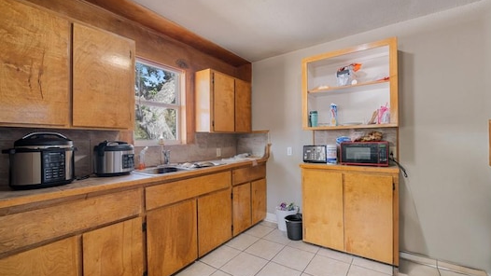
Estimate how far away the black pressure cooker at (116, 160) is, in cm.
170.6
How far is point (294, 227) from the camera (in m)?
2.56
